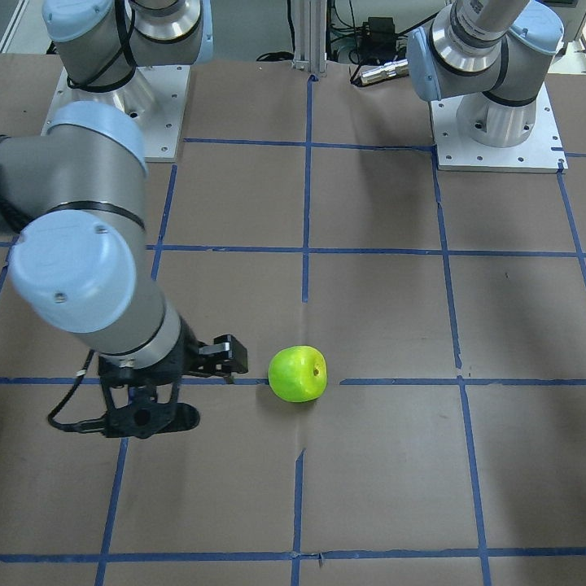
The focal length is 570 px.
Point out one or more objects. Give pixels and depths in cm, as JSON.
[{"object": "aluminium frame post", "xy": [310, 54], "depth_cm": 116.0}]
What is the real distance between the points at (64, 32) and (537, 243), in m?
0.852
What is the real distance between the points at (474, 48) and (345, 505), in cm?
68.7
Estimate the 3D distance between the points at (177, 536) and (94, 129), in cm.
53.1
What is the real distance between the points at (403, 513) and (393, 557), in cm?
5.7
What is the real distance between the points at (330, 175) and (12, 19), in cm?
200.1
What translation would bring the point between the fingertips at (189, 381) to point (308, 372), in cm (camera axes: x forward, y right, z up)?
11.1, 13.5, -0.4
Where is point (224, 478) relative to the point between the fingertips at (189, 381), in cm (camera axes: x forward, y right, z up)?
9.9, 2.0, -14.7
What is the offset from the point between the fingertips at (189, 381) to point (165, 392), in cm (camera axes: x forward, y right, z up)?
15.8, -7.9, -4.0
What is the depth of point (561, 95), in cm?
119.5
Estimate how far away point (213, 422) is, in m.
0.812
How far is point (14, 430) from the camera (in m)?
0.799
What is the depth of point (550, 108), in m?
1.162
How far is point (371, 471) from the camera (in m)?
0.795
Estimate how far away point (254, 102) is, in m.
1.145
